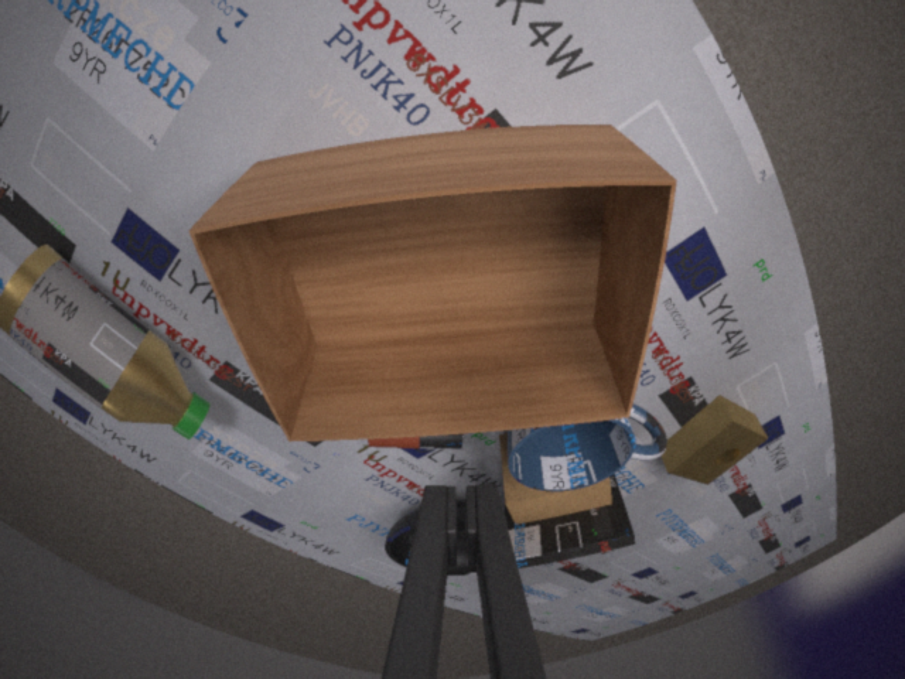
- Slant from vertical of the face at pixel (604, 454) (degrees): 4
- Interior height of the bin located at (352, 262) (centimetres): 7.1
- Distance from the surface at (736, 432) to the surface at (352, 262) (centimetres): 29.6
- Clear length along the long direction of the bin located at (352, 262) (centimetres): 16.6
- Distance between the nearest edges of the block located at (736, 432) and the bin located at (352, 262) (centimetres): 13.8
